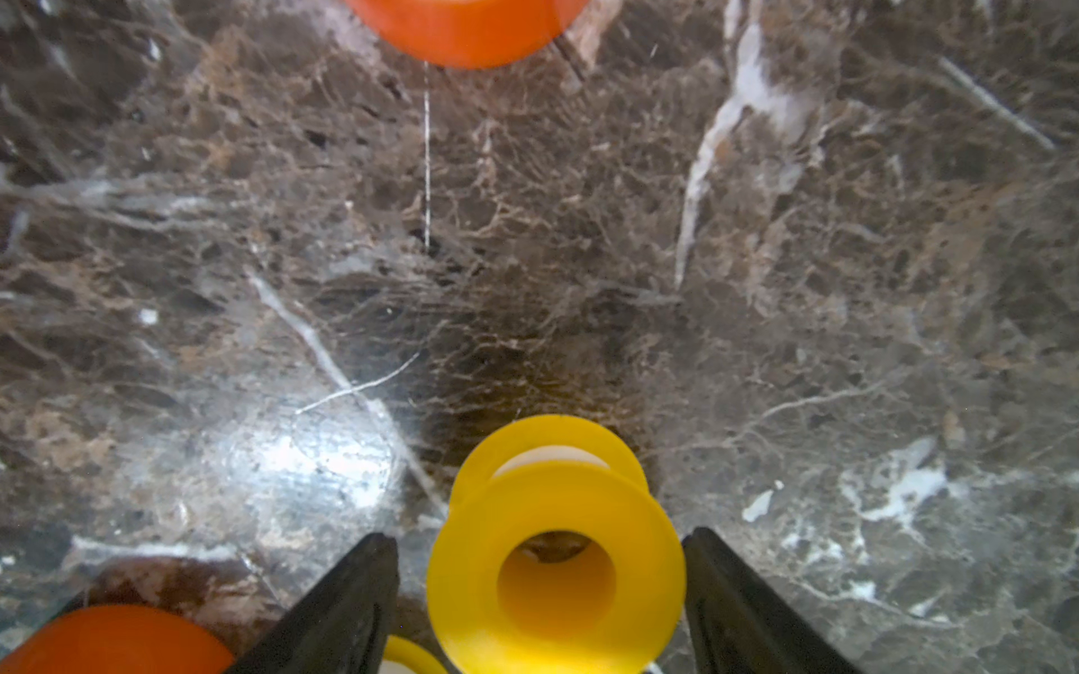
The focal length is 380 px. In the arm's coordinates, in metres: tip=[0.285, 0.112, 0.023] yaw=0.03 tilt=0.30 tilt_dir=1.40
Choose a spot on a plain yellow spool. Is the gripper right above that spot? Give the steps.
Plain yellow spool: at (556, 577)
Going straight down, the gripper lands at: (536, 513)
Offset right in the image ≈ 0.005 m
Offset up in the image ≈ -0.013 m
Image right, in the arm's axes = (cos(yaw), sin(yaw)) = (cos(0.03), sin(0.03)) = (1.000, 0.030)
Image up, in the arm's axes = (-sin(yaw), cos(yaw)) = (-0.030, 1.000)
Move = offset right × image right + offset up × image up = 0.005 × (1.000, 0.030) + (-0.013) × (-0.030, 1.000) = (0.005, -0.013) m
Goal = tip + move = (0.285, 0.112) + (0.005, -0.013) = (0.290, 0.099) m
Length of the move = √(0.005² + (-0.013)²) = 0.014 m
Lined up (within 0.02 m)? 0.014 < 0.02, so yes
